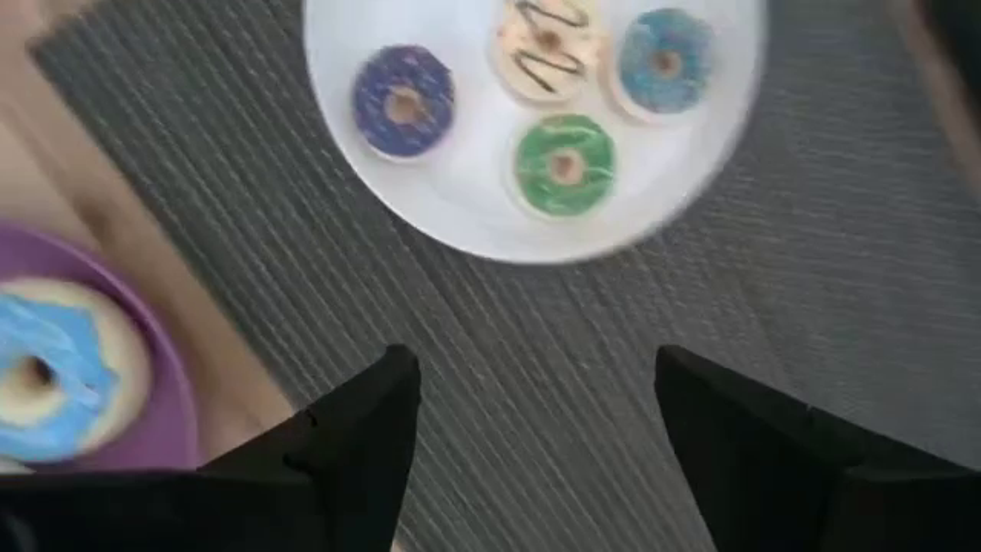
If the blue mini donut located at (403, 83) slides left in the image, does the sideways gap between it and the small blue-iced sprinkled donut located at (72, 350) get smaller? yes
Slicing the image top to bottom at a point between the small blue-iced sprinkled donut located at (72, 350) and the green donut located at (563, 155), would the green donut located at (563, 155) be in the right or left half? right
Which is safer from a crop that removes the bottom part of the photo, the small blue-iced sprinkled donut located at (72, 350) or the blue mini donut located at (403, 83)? the blue mini donut
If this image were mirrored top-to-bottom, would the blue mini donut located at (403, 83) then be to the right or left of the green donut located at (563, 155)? left
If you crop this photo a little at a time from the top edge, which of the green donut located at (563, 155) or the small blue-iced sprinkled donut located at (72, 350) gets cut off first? the green donut
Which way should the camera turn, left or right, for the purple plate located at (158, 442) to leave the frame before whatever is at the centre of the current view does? right
